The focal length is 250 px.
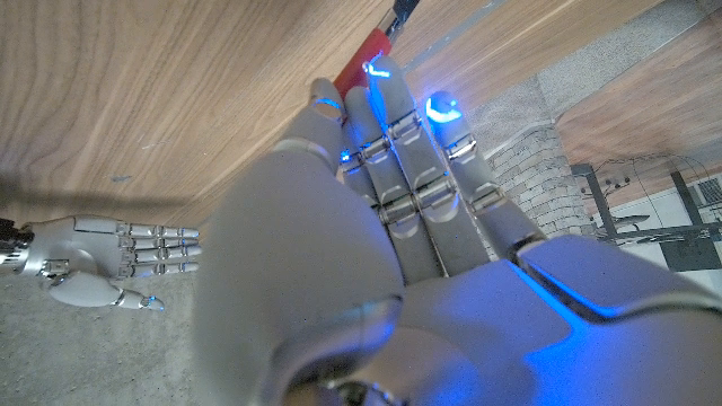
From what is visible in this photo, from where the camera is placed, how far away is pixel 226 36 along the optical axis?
22.4 centimetres

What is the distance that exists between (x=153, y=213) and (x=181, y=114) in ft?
1.106

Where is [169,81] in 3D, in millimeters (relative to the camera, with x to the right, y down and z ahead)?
(-191, -122, 248)

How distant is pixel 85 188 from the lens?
1.191 ft

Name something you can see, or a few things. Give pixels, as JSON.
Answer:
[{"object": "knife", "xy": [384, 35]}]

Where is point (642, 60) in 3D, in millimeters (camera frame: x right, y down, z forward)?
(492, -251, 440)

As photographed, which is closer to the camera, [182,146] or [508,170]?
[182,146]

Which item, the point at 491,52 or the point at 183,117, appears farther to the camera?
the point at 491,52

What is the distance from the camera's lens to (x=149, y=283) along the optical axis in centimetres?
77.0

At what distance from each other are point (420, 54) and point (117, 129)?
0.371 metres

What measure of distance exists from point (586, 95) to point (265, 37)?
1.925ft

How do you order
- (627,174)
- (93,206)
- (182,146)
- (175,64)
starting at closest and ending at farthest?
(175,64) < (182,146) < (93,206) < (627,174)

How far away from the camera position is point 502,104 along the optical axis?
546mm

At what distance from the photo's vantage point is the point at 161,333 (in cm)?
75.2

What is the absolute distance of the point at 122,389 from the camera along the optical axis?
2.137ft

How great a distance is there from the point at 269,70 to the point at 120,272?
36.0 centimetres

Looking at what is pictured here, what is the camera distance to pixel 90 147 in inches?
11.52

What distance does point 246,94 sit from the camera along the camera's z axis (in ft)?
0.972
